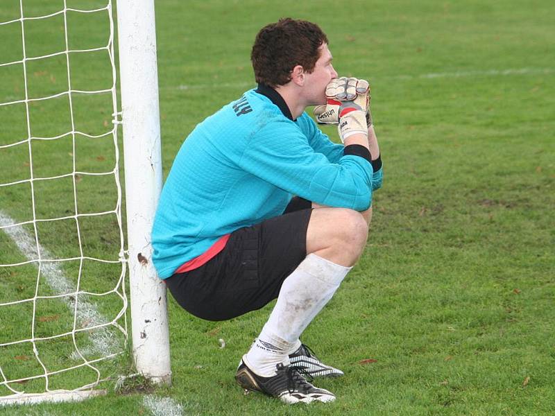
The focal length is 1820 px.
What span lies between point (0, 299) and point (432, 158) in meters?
7.42

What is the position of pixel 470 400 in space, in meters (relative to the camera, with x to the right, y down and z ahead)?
(0.76, 0.75, 7.12)

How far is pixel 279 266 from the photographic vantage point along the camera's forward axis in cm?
709

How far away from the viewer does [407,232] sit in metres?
12.1

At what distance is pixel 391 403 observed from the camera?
23.1ft

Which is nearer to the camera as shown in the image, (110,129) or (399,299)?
(399,299)

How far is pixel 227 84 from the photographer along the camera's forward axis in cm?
2370

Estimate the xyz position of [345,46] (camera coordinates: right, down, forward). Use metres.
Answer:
(1.13, -2.69, 30.37)

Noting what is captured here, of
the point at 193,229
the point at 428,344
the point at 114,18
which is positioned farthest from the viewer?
the point at 114,18

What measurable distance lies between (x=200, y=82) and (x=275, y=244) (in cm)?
1732

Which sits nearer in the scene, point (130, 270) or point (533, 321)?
point (130, 270)

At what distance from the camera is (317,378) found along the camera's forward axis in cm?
773

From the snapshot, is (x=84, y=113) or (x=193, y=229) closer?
(x=193, y=229)

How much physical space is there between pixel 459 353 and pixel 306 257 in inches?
56.0

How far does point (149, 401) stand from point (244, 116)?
121 cm

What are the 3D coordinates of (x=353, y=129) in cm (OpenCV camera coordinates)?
(31, -32, 745)

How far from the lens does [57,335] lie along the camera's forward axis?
28.8ft

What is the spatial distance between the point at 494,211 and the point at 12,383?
234 inches

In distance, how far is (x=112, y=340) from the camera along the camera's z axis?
8711 millimetres

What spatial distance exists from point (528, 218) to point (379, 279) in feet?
8.48

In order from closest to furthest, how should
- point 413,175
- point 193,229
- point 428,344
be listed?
point 193,229 < point 428,344 < point 413,175

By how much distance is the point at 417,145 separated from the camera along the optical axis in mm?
17594

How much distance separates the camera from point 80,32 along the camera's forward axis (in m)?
31.8
